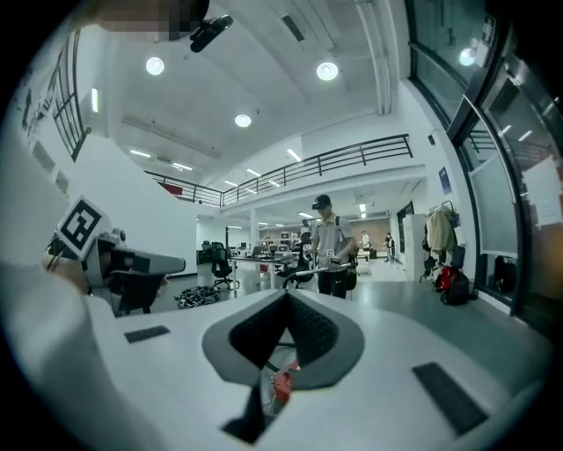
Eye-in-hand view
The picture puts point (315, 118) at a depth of 3.9 m.
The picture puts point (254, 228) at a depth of 5.0 m.
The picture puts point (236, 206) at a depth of 5.7 m.
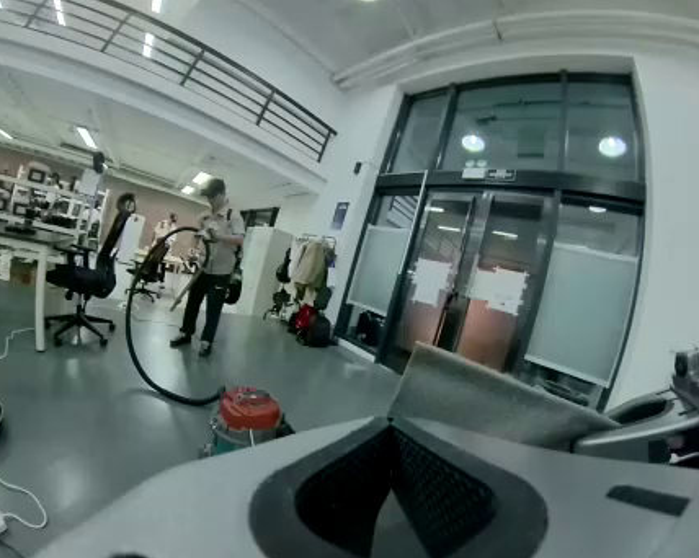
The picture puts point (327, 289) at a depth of 3.5 m.
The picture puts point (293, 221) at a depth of 5.1 m.
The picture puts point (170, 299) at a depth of 4.1 m.
